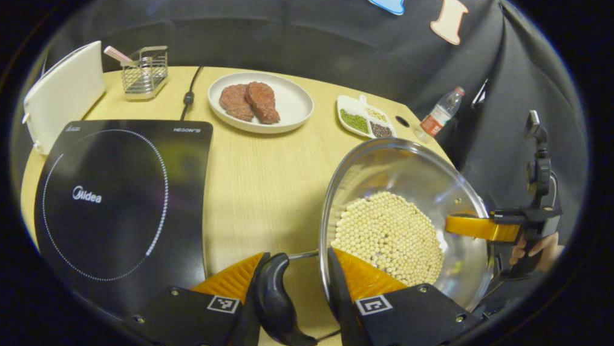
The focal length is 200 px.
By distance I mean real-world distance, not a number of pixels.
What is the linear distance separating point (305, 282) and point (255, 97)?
36.6 centimetres

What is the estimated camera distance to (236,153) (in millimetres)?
286

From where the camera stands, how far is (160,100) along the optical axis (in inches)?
11.44

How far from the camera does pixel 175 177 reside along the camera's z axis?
168 millimetres

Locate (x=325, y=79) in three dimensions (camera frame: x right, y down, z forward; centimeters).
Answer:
(6.4, -35.6, 57.7)

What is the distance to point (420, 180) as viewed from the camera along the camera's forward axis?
255 mm

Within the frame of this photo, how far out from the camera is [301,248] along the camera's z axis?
0.230 meters

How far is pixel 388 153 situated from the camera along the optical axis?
0.222 meters

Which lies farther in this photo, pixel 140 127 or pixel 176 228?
pixel 140 127

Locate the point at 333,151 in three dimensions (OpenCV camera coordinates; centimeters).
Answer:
(5.1, -4.6, 36.7)

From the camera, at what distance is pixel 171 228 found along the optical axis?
13.0 cm

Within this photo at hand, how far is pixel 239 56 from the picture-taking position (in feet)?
1.414

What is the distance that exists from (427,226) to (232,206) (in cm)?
28.4

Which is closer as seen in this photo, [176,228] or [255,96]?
[176,228]

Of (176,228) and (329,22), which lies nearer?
(176,228)

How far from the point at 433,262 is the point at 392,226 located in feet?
0.319

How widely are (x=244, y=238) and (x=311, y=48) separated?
577 millimetres

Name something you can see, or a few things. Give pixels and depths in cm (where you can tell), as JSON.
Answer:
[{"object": "induction cooktop", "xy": [120, 204]}, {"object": "wooden table", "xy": [252, 180], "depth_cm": 26.7}, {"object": "pot", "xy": [403, 217], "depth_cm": 24.4}]
